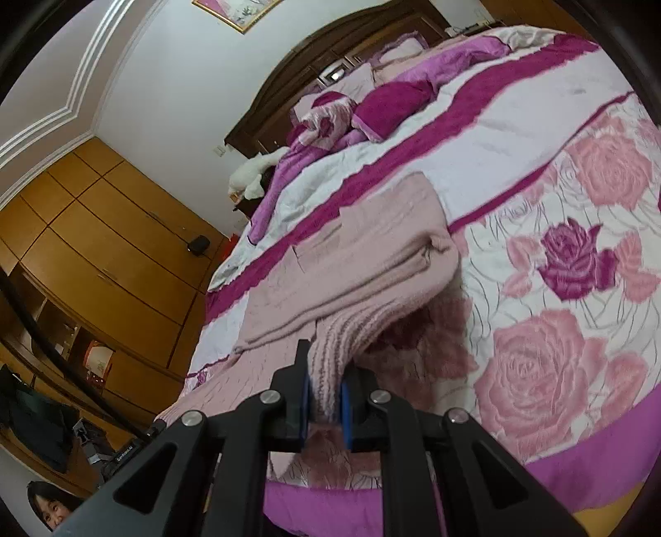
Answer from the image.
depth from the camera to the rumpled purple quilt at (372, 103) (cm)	60
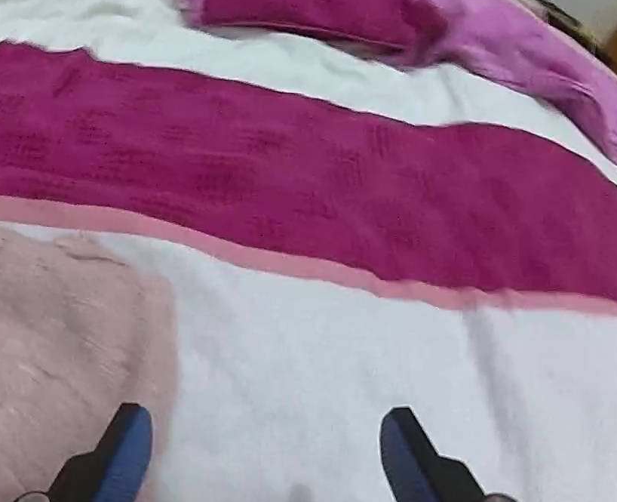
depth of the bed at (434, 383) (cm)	22
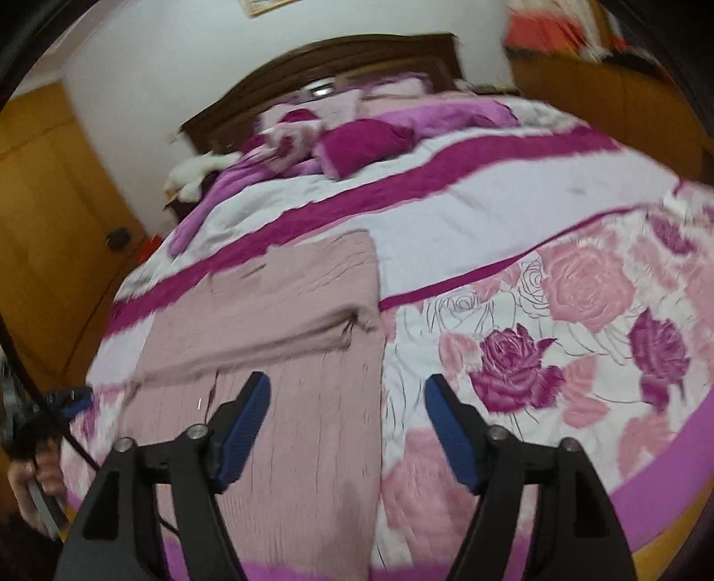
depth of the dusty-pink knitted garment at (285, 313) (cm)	36
